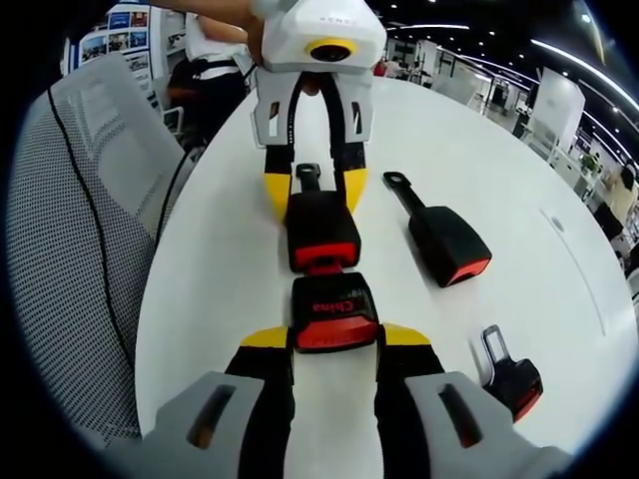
Is the point at [286, 336] at less than 4.3 centimetres from the camera? Write 1 for yes and 0 for no.
=> 0
Measure the straight-line distance from the point at [363, 410] to the point at [470, 271]. No need to be exact.
=> 13 centimetres.
Which is the closer of the two, the point at [183, 336] or the point at [471, 118]?
=> The point at [183, 336].
Say the depth of the point at [470, 271]. No need to be exact.
=> 15 centimetres.
What's the range from the camera to the point at [319, 400]? No need to be exact.
=> 10 centimetres.
closer one? the point at [363, 410] / the point at [295, 204]
=> The point at [363, 410].
